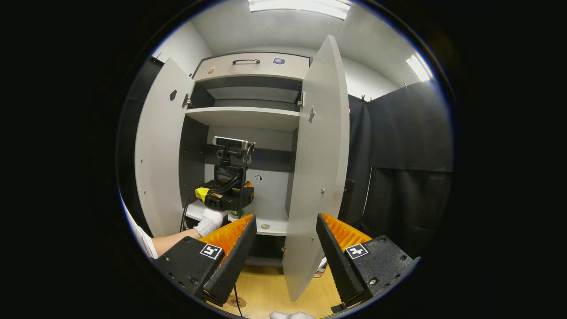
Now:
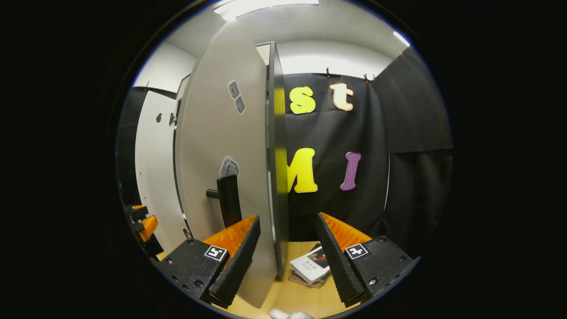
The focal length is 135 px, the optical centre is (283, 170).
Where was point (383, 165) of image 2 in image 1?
[365, 176]
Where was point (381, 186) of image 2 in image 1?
[361, 194]
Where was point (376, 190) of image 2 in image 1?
[356, 197]
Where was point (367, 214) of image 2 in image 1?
[348, 218]
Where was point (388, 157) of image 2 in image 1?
[370, 170]
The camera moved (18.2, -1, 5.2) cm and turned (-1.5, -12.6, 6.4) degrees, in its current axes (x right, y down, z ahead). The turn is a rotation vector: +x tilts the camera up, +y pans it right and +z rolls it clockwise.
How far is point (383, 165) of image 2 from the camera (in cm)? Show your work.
In image 1: (365, 176)
Lens distortion: too large to triangulate
Depth: about 80.8 cm
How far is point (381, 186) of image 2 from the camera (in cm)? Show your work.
In image 1: (361, 194)
Lens distortion: too large to triangulate
Depth: about 82.1 cm
